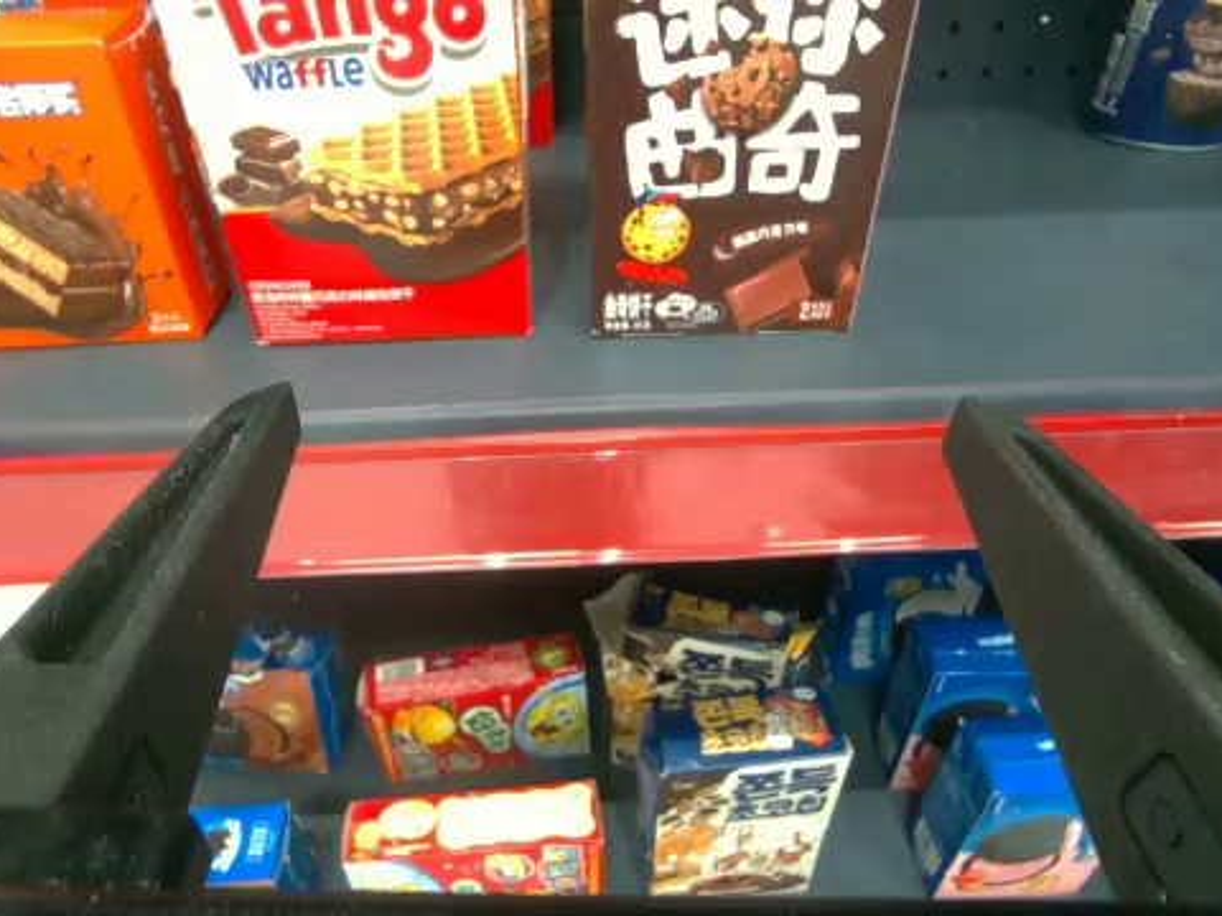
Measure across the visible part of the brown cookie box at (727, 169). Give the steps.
Actual size ≈ 8.9 cm
Edges: (589, 169), (884, 169)
Size in pixels = 884 - 589 = 295 px
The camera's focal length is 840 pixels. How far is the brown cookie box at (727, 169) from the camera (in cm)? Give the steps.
Distance from the camera = focal length * actual size / size in pixels = 840 * 8.9 / 295 = 25.3 cm
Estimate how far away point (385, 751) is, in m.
0.564
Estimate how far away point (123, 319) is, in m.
0.294
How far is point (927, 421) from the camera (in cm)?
26.0
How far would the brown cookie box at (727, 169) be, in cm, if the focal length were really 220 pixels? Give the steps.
Distance from the camera = focal length * actual size / size in pixels = 220 * 8.9 / 295 = 6.6 cm
